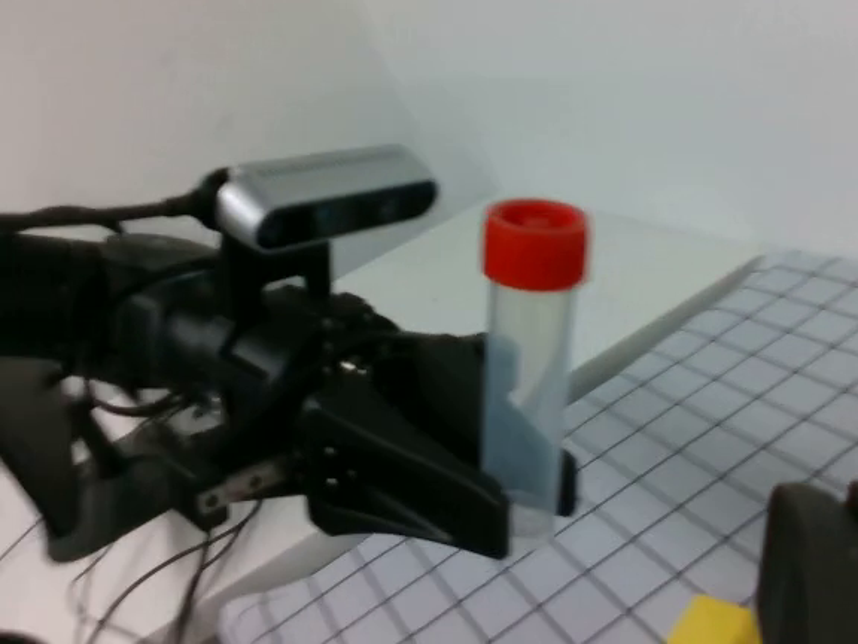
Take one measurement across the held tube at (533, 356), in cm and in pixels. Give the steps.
True size ~ 9.8 cm
Endpoints: (531, 533), (536, 200)
Apparent size = sqrt((536 - 531)**2 + (533 - 200)**2) = 333 px
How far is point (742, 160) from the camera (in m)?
0.842
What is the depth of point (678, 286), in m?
0.880
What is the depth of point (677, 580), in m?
0.549
